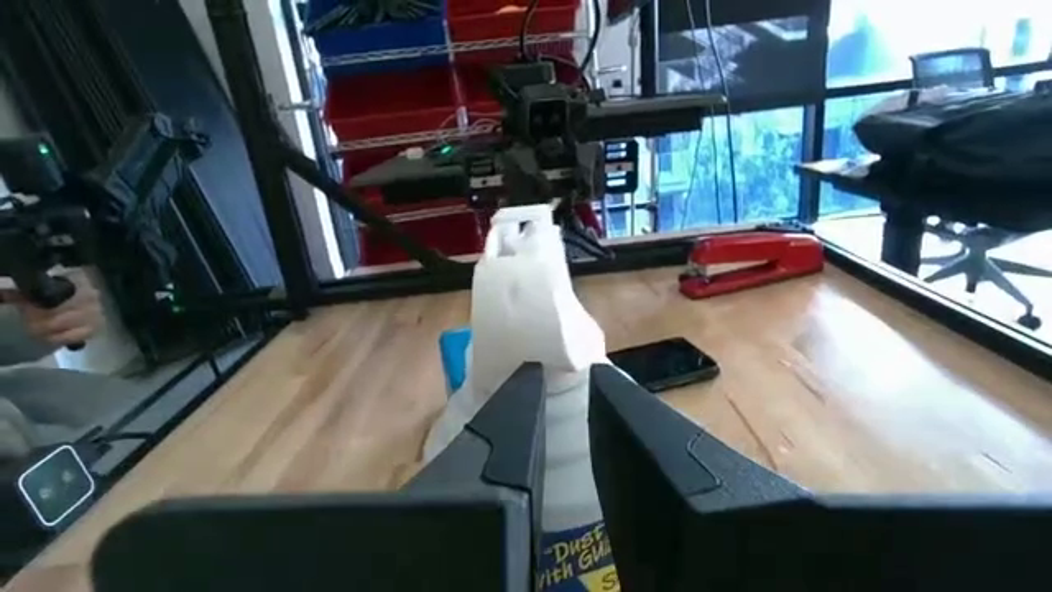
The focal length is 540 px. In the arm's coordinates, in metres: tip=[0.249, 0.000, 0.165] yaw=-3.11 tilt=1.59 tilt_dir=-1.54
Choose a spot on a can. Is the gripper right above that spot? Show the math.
Can: at (526, 305)
Where the gripper would land: (590, 499)
Gap right in the image: about -0.010 m
Gap up in the image: about 0.013 m
Image right, in the arm's axes = (cos(yaw), sin(yaw)) = (cos(-3.11), sin(-3.11)) = (-1.000, -0.032)
Image up, in the arm's axes = (-sin(yaw), cos(yaw)) = (0.032, -1.000)
Move = gap right * image right + gap up * image up = -0.010 * (-1.000, -0.032) + 0.013 * (0.032, -1.000) = (0.010, -0.013) m
New position = tip + move = (0.249, 0.000) + (0.010, -0.013) = (0.259, -0.013) m
Distance to move = sqrt(0.010^2 + (-0.013)^2) = 0.016 m
Lined up (within 0.02 m)? 0.016 < 0.02, so yes
